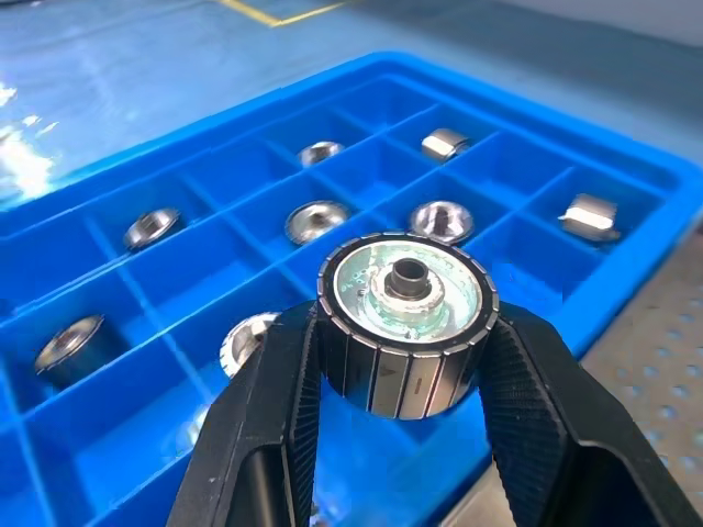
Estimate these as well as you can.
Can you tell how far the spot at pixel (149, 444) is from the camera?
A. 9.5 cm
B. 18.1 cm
B

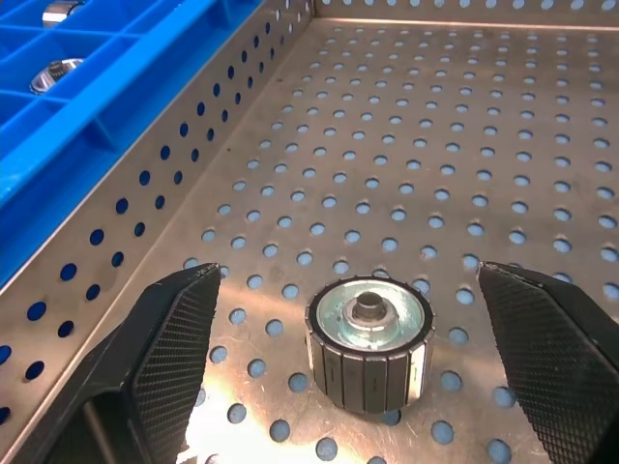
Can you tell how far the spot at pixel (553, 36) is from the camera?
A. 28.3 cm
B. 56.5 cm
A

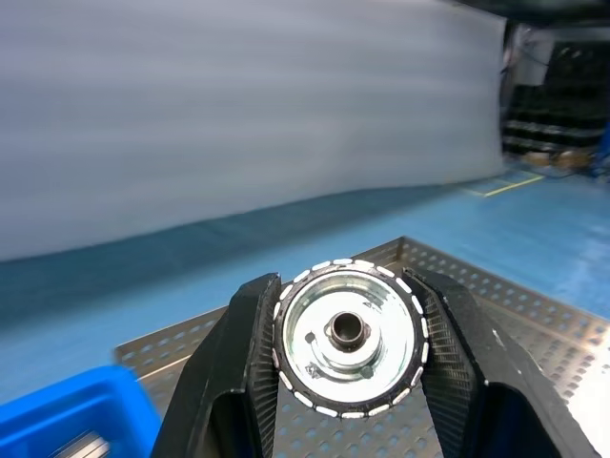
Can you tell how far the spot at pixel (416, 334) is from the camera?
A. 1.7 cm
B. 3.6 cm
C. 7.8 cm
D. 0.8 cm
C

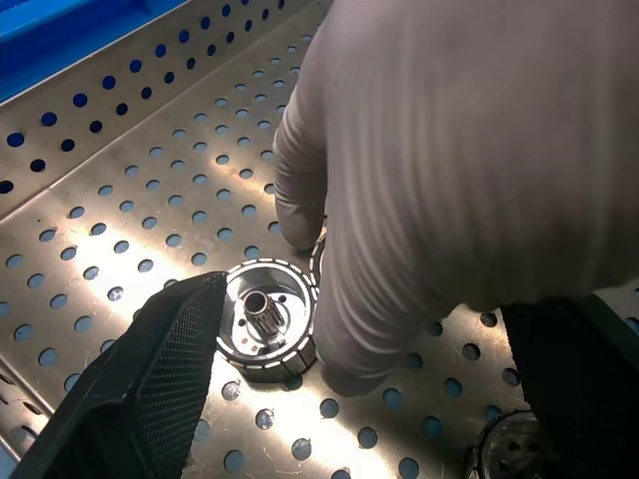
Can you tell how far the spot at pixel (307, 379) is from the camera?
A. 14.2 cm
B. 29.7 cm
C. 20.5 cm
A

